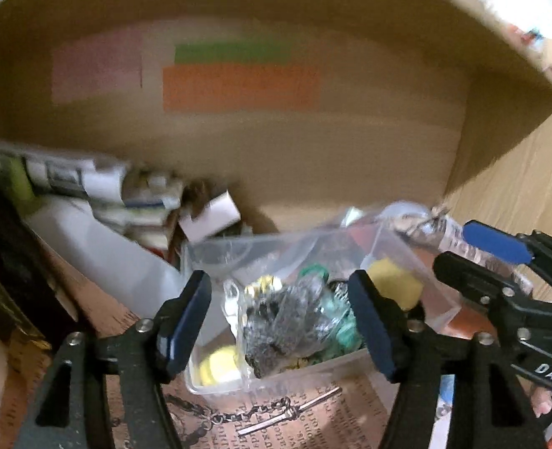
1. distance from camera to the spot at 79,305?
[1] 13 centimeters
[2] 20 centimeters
2
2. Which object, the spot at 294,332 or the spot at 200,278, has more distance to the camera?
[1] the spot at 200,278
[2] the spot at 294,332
2
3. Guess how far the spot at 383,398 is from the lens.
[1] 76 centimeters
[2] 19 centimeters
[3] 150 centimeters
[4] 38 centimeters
2
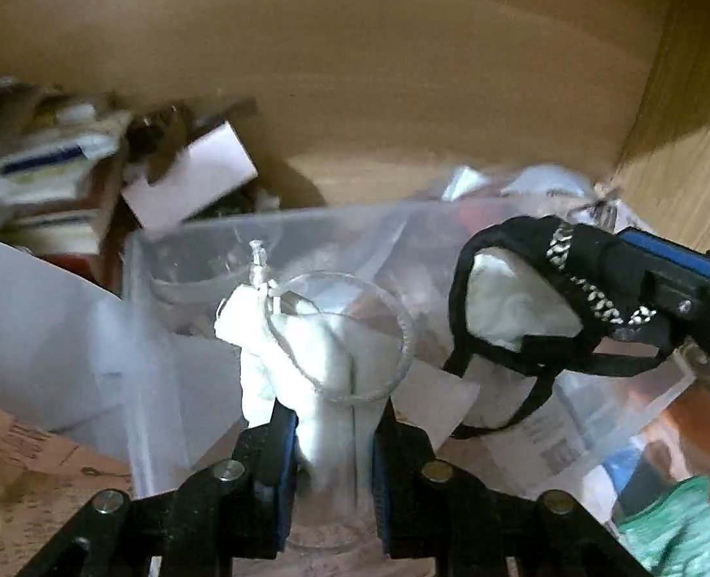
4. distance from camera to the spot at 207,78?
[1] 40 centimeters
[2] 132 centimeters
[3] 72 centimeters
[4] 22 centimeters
4
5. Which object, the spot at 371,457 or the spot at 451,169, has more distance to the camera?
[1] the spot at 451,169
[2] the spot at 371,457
1
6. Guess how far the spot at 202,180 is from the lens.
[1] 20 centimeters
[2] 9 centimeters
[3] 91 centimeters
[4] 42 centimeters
1
